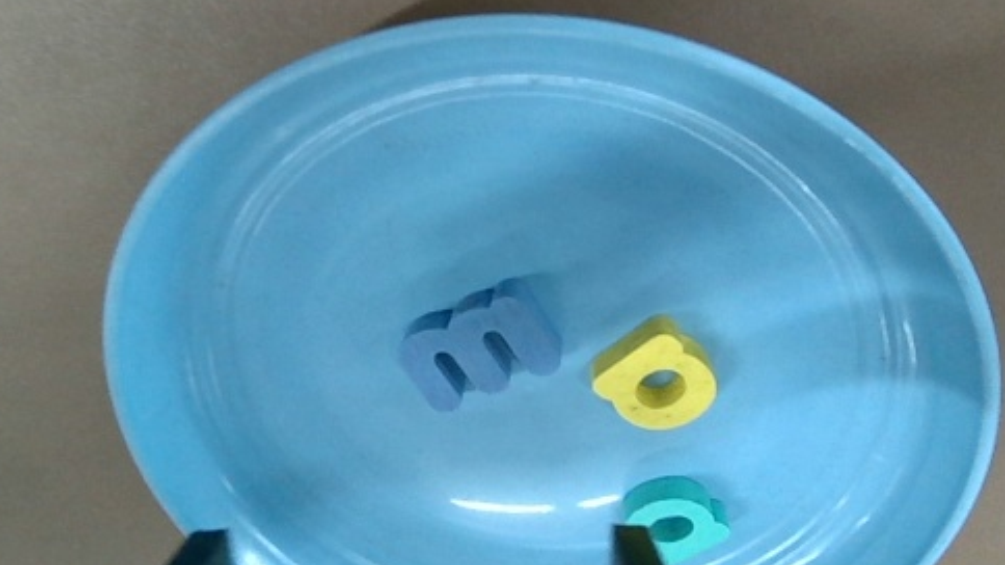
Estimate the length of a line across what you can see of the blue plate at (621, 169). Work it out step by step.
Actual size ≈ 19.1 cm
Opposite edges: (106, 360), (997, 360)
Apparent size = 997 - 106 = 891 px
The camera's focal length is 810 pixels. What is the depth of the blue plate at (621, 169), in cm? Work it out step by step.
Distance = focal length · actual size / apparent size = 810 · 19.1 / 891 = 17.4 cm
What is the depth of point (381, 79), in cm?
15.7
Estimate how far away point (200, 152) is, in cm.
15.9
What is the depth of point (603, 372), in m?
0.186
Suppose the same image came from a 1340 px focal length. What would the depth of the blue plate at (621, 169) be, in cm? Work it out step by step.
Distance = focal length · actual size / apparent size = 1340 · 19.1 / 891 = 28.7 cm
